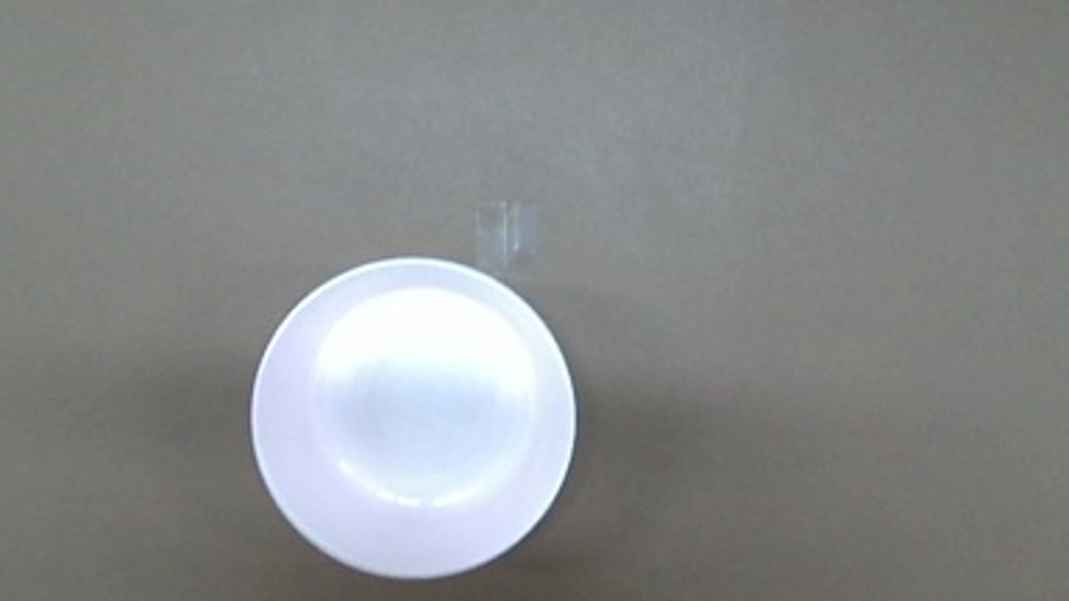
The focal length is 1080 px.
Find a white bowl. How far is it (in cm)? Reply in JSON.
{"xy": [416, 388], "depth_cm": 44.3}
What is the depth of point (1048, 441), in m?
0.441
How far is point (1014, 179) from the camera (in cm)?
43.1
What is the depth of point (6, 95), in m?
0.434
